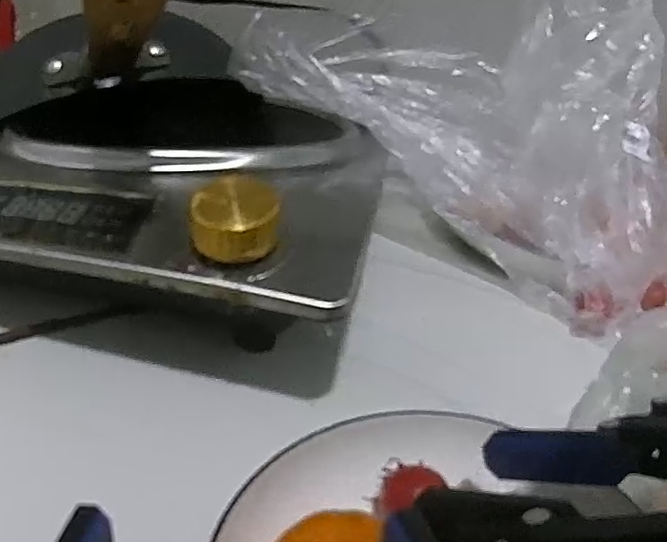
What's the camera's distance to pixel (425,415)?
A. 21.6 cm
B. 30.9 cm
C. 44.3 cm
A
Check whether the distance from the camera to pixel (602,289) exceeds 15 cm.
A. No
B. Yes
B
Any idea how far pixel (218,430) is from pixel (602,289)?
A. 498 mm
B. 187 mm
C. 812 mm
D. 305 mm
D
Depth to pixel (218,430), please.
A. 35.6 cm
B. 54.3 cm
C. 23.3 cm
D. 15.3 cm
C
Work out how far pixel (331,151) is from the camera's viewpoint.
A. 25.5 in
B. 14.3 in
B
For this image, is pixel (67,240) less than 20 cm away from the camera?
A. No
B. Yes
A
